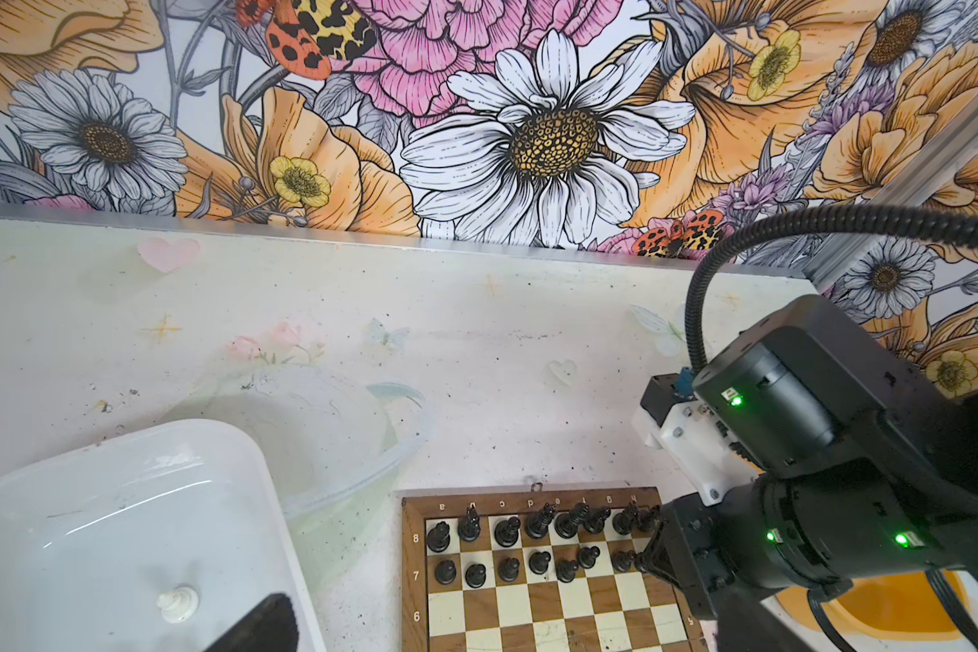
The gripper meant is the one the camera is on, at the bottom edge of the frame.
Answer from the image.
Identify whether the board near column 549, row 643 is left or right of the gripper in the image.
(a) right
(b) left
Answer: a
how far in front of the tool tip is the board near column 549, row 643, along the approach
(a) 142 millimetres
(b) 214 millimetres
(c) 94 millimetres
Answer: a
